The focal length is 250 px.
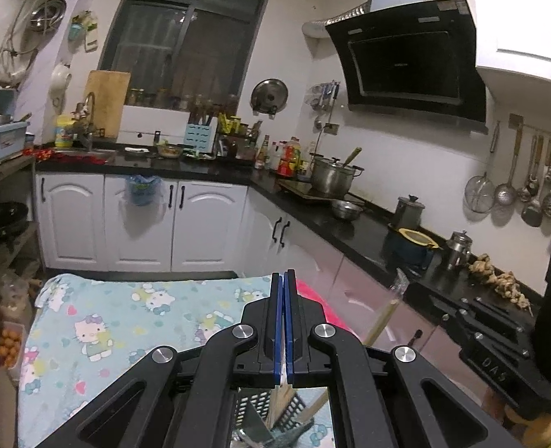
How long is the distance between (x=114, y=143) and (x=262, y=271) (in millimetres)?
1325

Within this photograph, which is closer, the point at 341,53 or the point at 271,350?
the point at 271,350

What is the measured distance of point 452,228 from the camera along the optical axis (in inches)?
37.37

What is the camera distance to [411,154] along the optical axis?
115.1 cm

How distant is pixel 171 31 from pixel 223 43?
439mm

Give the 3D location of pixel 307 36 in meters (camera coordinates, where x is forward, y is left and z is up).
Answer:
(1.742, -0.266, 1.609)

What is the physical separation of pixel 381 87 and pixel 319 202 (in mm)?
731

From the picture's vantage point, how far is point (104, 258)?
1.23 meters

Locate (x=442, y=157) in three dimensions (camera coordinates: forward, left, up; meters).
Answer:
(0.988, -0.792, 0.314)

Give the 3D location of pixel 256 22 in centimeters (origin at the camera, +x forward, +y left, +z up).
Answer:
(158.3, 15.9, 161.9)

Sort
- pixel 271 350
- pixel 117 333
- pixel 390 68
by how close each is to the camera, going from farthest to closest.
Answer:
pixel 390 68 → pixel 117 333 → pixel 271 350

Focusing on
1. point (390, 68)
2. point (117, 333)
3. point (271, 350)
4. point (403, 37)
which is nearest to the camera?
point (271, 350)

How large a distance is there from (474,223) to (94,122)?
2.22 meters

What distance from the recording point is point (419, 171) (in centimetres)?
111.0

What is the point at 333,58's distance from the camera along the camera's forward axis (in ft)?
5.45

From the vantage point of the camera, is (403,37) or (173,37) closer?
(403,37)

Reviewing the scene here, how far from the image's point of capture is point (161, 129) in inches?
62.62

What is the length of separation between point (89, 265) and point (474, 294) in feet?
5.96

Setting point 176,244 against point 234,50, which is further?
point 234,50

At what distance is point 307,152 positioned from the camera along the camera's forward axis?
186.6 cm

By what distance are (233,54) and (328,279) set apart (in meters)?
1.81

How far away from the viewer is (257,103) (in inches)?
71.50

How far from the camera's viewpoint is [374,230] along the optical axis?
3.243 feet
